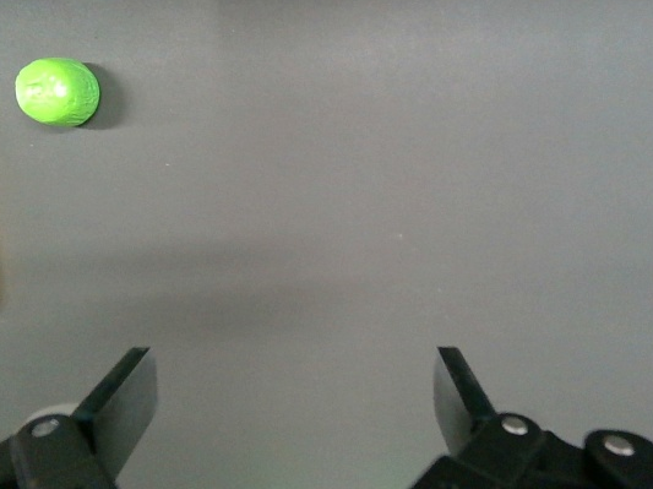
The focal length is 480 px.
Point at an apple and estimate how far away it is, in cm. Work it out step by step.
Pixel: (56, 92)
Edges: (58, 58), (58, 125)
Size in pixels = 125 - 58 = 67 px
True size ≈ 7.1 cm
Distance from the camera = focal length * true size / size in pixels = 480 * 7.1 / 67 = 50.9 cm
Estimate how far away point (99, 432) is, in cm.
11.6
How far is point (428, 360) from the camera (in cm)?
61.2
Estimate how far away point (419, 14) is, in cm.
53.5
